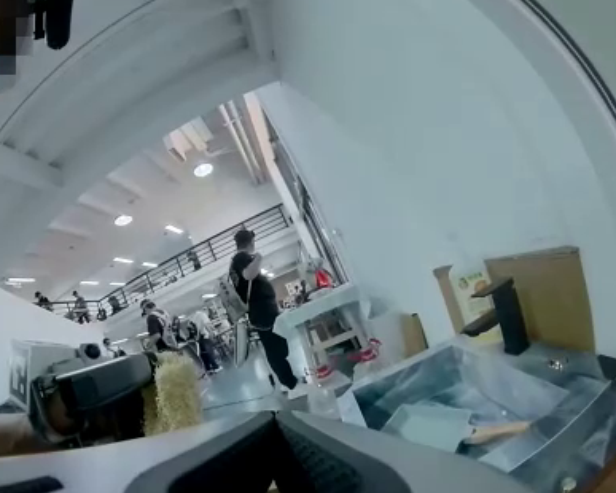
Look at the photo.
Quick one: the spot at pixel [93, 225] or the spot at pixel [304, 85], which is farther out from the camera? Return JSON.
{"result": "spot at pixel [93, 225]"}
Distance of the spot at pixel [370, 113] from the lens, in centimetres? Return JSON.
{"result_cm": 99}
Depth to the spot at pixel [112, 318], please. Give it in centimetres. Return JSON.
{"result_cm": 506}
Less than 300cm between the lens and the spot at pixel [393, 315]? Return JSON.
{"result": true}
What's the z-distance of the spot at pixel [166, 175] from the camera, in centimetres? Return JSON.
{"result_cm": 525}
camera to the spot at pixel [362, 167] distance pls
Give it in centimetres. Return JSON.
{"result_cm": 131}
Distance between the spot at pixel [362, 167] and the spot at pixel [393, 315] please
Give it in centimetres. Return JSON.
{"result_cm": 90}
